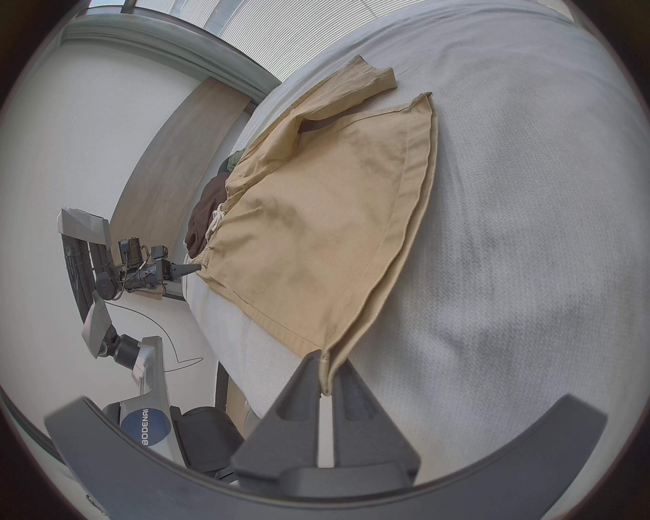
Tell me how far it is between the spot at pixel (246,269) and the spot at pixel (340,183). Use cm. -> 15.5 centimeters
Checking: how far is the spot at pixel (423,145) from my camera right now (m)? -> 0.103 meters
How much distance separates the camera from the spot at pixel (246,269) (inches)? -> 8.5 inches
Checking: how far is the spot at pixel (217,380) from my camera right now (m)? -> 0.953 meters
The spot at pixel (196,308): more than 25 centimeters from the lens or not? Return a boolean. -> true
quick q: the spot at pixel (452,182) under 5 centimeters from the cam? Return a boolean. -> false
